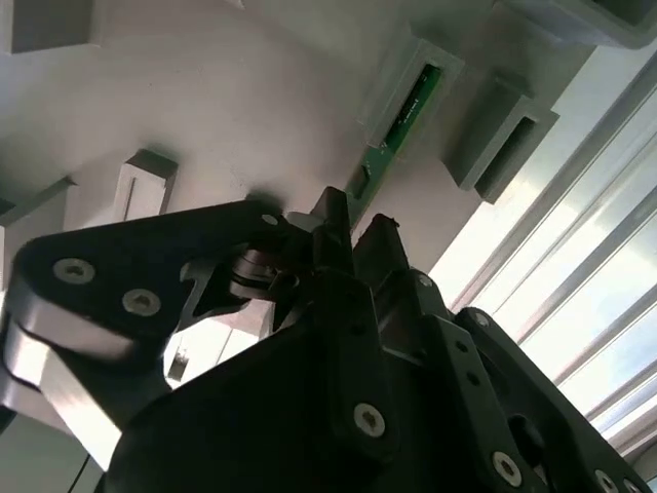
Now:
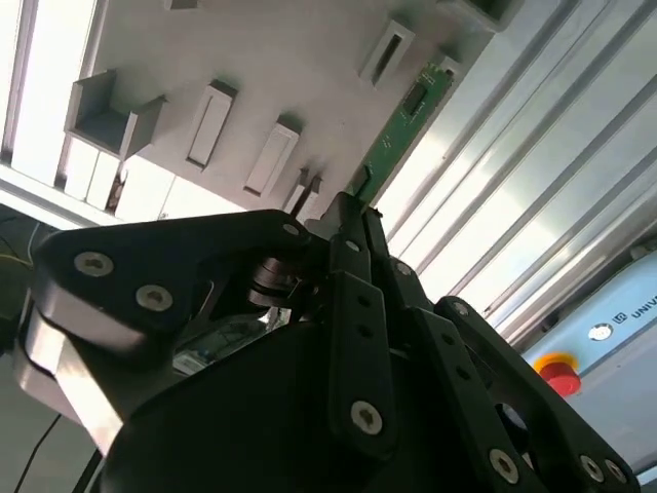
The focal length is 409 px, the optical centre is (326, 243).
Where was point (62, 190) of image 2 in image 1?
out of view
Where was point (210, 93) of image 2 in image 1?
[132, 175]
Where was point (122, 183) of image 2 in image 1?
hidden
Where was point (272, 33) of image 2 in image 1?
[219, 73]
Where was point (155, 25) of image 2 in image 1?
[33, 74]
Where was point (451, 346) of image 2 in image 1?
on the gripper
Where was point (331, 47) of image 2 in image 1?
[316, 88]
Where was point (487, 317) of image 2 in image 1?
hidden
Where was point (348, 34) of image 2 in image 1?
[343, 65]
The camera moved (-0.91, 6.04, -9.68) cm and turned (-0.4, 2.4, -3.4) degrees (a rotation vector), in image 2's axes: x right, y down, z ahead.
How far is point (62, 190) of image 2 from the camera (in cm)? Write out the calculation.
Same point in image 1: out of view, so can't triangulate
Estimated depth ≈ 31.4 cm
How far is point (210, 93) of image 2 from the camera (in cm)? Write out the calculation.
Same point in image 1: (132, 175)
Lens distortion: small
Without the rotation = (132, 175) rotated by (0.4, -2.4, 3.4) degrees = (115, 158)
Disparity in x = 115 − 210 = -95 px
Pixels from centre = 115 − 326 = -211 px
Depth = (focal length × move right − pixels from centre × move ahead) / disparity = (409 × (-0.91) − (-211) × (-9.68)) / (-95) = (-372.19 − 2042.48) / (-95) = -2414.67 / (-95) = 25.4 cm
